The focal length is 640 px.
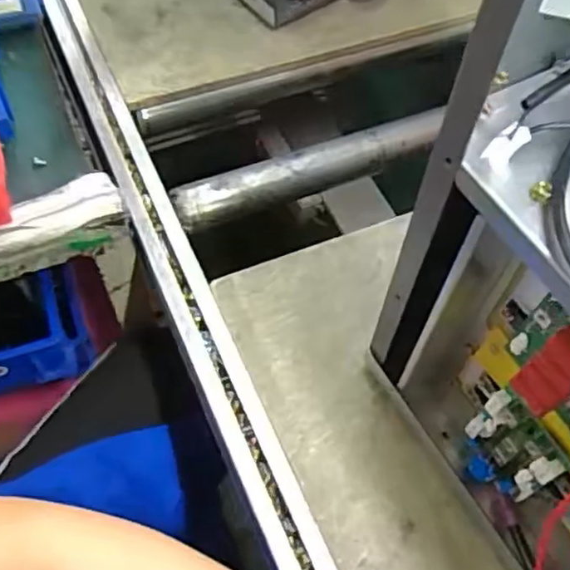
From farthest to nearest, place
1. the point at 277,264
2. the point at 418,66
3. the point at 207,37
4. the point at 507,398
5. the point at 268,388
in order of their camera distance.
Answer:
1. the point at 418,66
2. the point at 207,37
3. the point at 277,264
4. the point at 268,388
5. the point at 507,398

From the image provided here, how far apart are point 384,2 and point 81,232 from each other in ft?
1.607

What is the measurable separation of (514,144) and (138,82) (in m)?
0.515

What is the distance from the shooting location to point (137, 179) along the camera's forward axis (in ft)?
2.125

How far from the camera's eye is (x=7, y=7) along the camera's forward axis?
66.6 centimetres

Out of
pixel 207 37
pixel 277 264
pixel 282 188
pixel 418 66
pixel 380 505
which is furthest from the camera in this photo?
pixel 418 66

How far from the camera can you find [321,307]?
56.4cm

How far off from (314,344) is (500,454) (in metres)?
0.176

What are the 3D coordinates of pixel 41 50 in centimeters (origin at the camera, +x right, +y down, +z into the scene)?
(-25.2, -24.2, 68.3)

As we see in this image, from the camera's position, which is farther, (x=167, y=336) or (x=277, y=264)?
(x=167, y=336)

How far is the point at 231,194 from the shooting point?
26.10 inches

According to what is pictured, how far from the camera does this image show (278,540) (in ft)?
1.525

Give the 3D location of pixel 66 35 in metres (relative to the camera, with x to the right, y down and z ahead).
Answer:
(-0.247, -0.281, 0.745)

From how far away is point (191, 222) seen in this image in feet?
2.148

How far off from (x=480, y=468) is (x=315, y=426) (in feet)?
0.428

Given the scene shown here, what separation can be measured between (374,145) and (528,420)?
378mm

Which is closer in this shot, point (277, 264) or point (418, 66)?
point (277, 264)

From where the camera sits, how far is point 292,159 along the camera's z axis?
0.672 metres

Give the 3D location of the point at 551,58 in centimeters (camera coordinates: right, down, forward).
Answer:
(13.1, -11.0, 31.9)

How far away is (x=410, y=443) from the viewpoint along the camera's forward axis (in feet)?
1.649

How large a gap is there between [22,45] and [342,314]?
44.4 cm

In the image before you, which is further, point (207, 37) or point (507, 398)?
point (207, 37)

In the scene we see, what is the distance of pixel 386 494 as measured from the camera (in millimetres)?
480
